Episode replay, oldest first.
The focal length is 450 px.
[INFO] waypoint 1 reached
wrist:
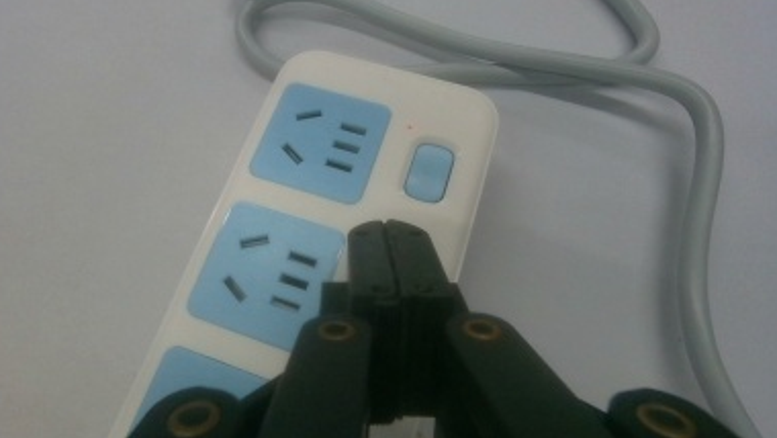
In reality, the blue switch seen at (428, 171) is 1 cm wide.
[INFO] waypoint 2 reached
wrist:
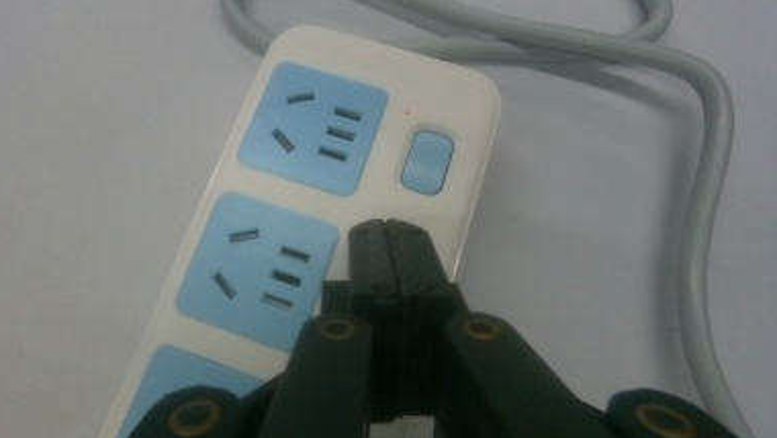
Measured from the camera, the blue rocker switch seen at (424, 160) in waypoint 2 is 12 cm away.
